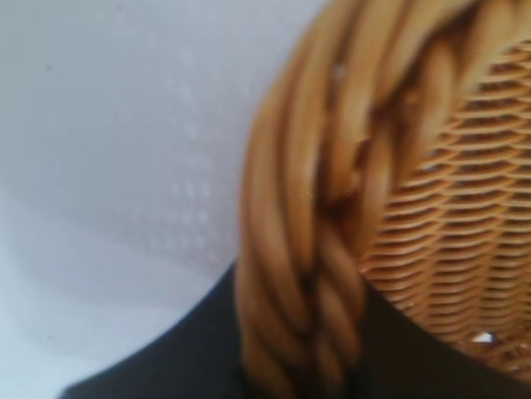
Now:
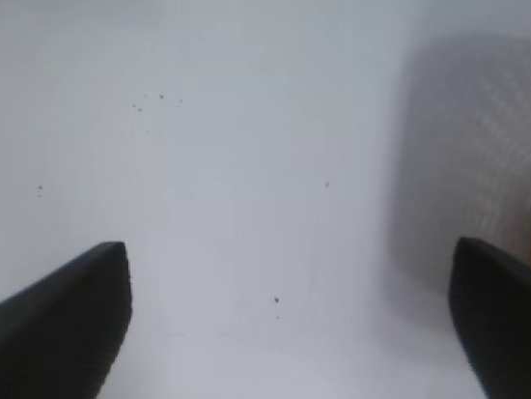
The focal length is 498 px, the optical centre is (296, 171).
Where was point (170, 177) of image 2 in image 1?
out of view
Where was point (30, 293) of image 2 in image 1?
on the gripper
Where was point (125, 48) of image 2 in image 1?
out of view
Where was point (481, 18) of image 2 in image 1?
out of view
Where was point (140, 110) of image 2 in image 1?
out of view
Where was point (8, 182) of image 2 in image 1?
out of view
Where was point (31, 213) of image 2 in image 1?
out of view
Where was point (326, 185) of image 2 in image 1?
out of view
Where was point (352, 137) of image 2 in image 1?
out of view
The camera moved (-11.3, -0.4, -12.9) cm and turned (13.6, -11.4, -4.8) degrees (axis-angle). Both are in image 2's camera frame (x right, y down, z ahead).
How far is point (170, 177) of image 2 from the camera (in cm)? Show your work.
Same point in image 1: out of view, so can't triangulate
Depth by eye ≈ 27.6 cm
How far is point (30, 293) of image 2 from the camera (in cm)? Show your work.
Same point in image 1: it moves with the camera, so can't triangulate
Depth by eye ≈ 9.2 cm
